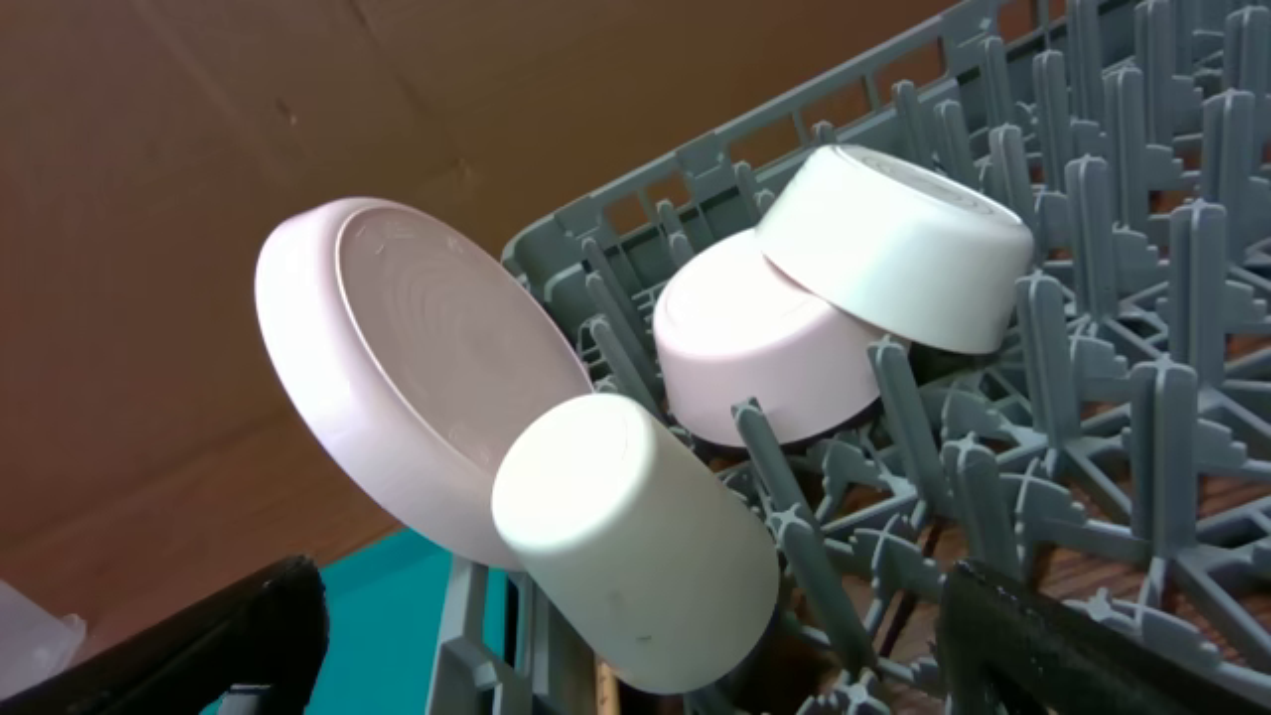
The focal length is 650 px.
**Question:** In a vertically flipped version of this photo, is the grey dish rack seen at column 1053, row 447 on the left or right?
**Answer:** Right

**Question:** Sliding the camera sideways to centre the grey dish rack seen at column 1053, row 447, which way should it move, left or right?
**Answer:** Right

